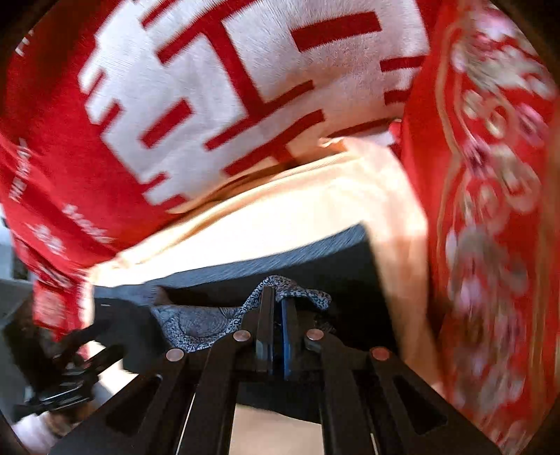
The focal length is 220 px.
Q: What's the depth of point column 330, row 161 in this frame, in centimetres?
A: ~21 cm
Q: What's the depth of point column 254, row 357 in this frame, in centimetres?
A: ~7 cm
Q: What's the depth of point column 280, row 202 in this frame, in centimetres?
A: ~23 cm
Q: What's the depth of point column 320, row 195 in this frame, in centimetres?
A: ~21 cm
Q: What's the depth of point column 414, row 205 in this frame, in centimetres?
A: ~16 cm
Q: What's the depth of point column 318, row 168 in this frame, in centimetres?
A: ~21 cm
